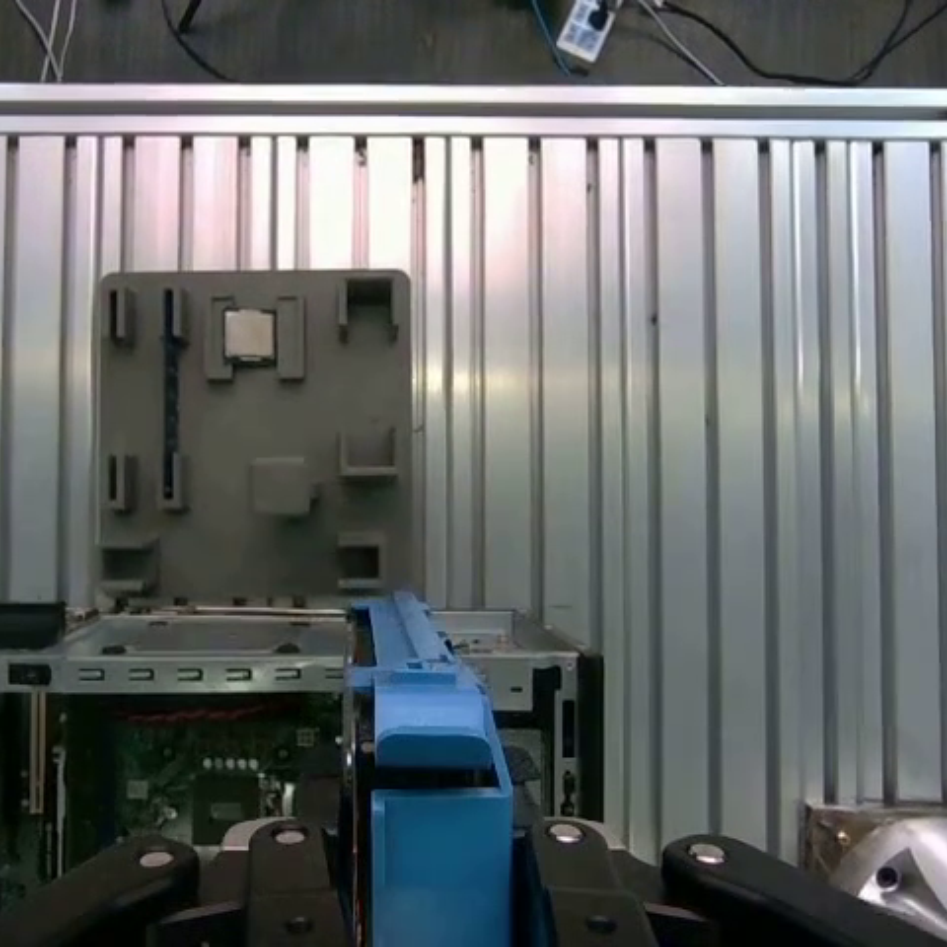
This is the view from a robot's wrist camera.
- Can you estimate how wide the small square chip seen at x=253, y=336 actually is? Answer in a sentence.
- A gripper closing on the small square chip seen at x=253, y=336 needs an opening of about 3.3 cm.
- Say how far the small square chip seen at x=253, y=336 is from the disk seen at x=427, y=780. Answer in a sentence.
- The estimated distance from the disk seen at x=427, y=780 to the small square chip seen at x=253, y=336 is 42.4 cm.
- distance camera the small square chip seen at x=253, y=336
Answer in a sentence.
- From the lens, the small square chip seen at x=253, y=336 is about 51.4 cm away.
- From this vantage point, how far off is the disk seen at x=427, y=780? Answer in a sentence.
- Relative to the camera, the disk seen at x=427, y=780 sits at a depth of 12.3 cm.
